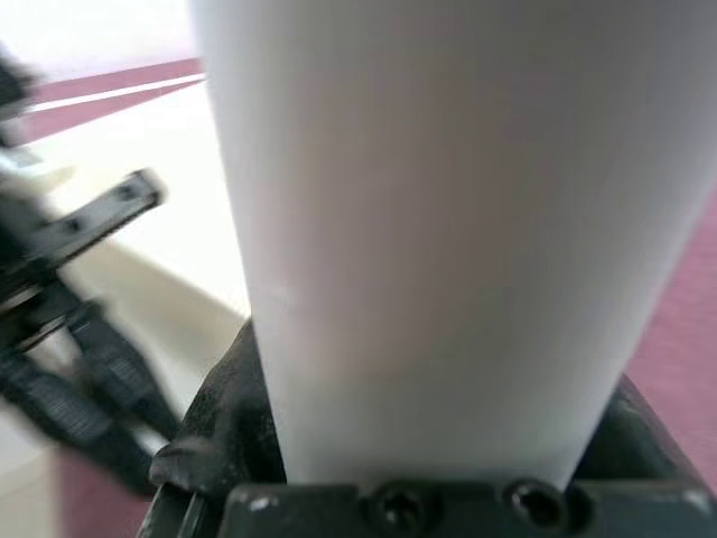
Now find how far the point at (239,196) is from the point at (539,20).
(A) 41 millimetres (B) 84 millimetres
Answer: (A)
How far is the point at (539,20) from me, looking through this camera?
(A) 42 millimetres (B) 20 millimetres (C) 10 millimetres
Answer: (A)
Which one's further back, the point at (394,119) or the point at (193,420)?
(A) the point at (394,119) (B) the point at (193,420)
Answer: (B)
need distance the point at (439,426) to the point at (394,119)
(A) 25 millimetres (B) 14 millimetres (C) 8 millimetres (D) 44 millimetres
Answer: (D)
Let me check the distance from the point at (314,324) to the point at (282,489).
(A) 22 millimetres (B) 10 millimetres
Answer: (A)
From the camera, how far is the point at (439,426)?
(A) 17 millimetres (B) 33 millimetres (C) 67 millimetres (D) 136 millimetres
Answer: (C)
From this vantage point, how far off is the point at (314,324)?
(A) 65 millimetres (B) 32 millimetres
Answer: (A)
